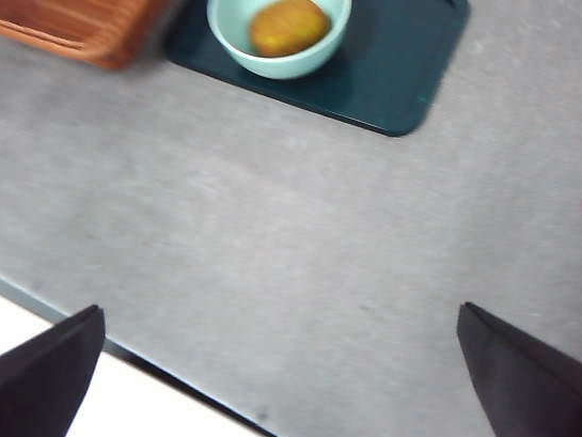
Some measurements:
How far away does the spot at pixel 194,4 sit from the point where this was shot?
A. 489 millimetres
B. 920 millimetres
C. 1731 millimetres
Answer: A
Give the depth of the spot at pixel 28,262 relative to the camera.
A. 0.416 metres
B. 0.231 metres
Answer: A
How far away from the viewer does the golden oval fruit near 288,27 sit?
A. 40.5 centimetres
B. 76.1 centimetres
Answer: A
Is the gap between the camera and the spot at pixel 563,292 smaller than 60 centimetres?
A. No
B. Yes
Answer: B
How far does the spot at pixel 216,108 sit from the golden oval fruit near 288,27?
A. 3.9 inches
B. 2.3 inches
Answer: A
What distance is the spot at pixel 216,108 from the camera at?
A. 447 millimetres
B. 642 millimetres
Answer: A
